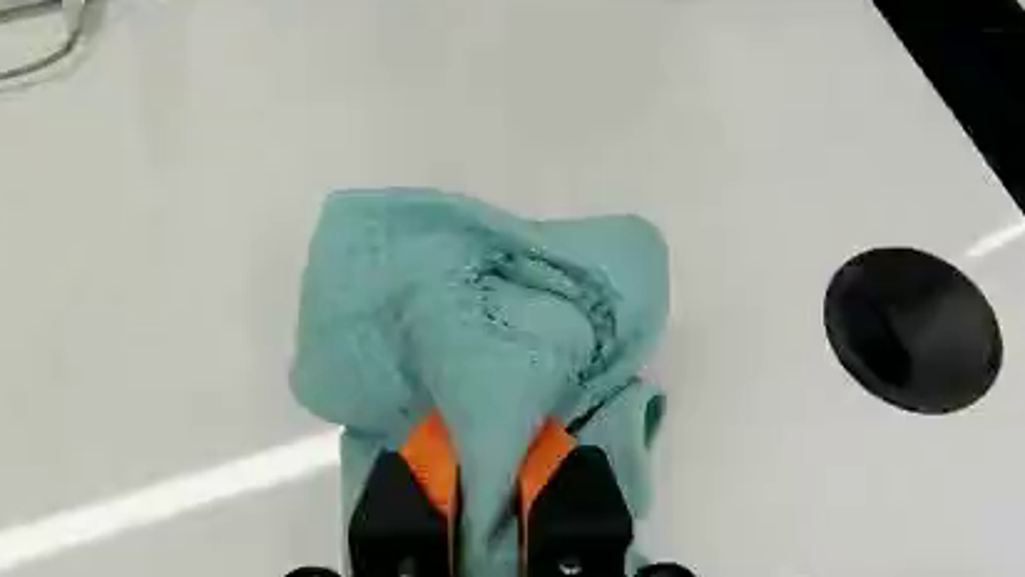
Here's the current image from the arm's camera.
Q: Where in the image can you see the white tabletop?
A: 120,282
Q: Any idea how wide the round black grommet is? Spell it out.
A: Nine centimetres
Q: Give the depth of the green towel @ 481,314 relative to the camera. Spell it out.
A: Fifteen centimetres
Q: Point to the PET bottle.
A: Not visible
